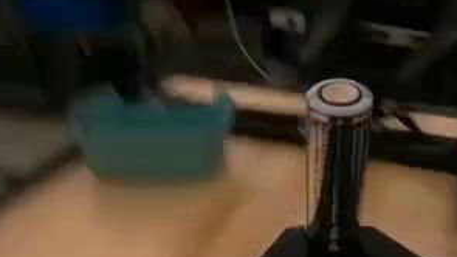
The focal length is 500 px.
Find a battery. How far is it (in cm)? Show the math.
Location: (340, 98)
Edges: (307, 181), (363, 181)
Size in the image = 363 - 307 = 56 px
Real size ~ 1.1 cm
Depth = focal length * real size / size in the image = 500 * 1.1 / 56 = 9.8 cm
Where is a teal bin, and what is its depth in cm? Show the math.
Location: (151, 140)
Edges: (77, 133), (224, 139)
Size in the image = sqrt((224 - 77)**2 + (139 - 133)**2) = 147 px
Real size ~ 18.5 cm
Depth = focal length * real size / size in the image = 500 * 18.5 / 147 = 62.9 cm
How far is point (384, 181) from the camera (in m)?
0.661
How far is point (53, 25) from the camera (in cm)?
269.5
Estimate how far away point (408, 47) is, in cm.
27.8
